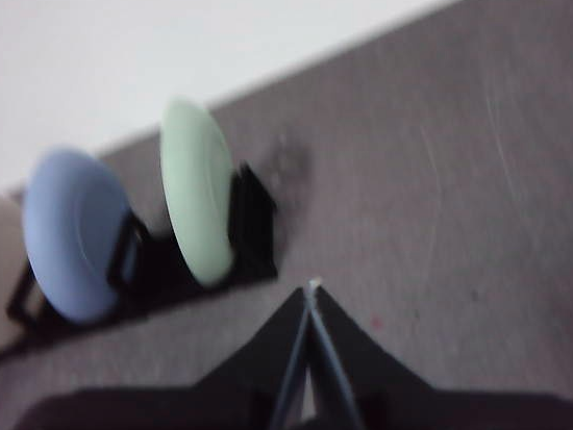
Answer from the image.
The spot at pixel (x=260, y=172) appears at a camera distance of 64.0 centimetres.
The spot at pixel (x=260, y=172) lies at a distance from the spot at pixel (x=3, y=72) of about 48.5 centimetres.
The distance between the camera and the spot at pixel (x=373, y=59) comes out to 69.2 centimetres.
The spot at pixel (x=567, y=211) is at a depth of 40.7 centimetres.
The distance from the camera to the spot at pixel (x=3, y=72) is 79.1 centimetres.
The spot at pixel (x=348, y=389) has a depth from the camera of 7.9 centimetres.
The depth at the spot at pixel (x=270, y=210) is 57.4 centimetres.
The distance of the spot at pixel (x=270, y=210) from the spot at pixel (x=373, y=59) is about 29.6 centimetres.
